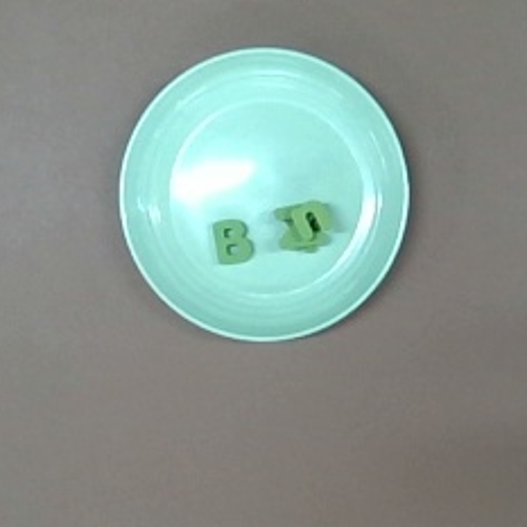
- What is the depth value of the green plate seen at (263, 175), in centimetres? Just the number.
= 62.3
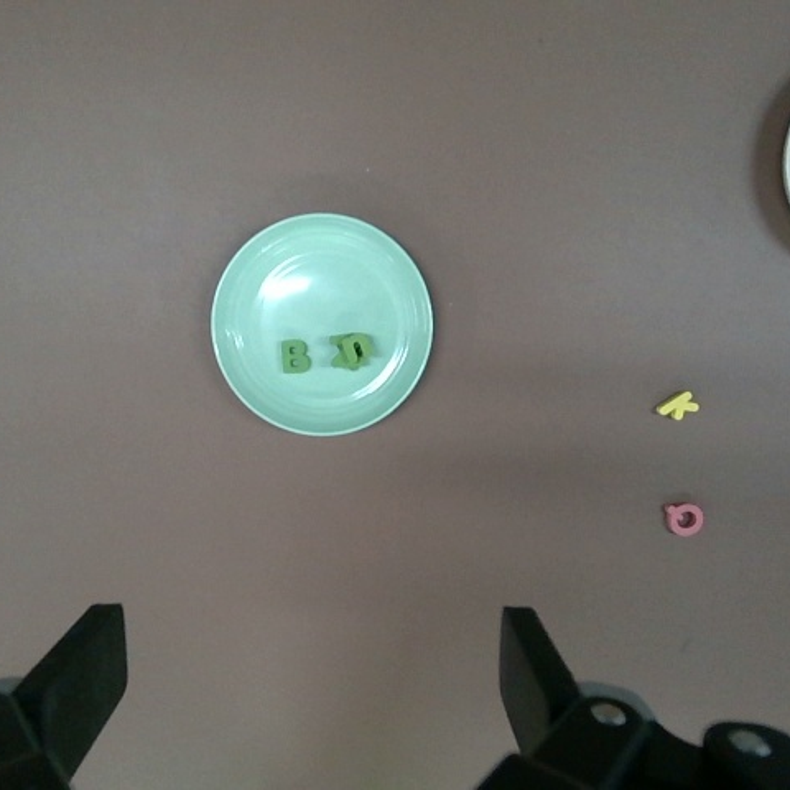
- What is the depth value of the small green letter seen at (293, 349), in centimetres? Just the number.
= 59.9
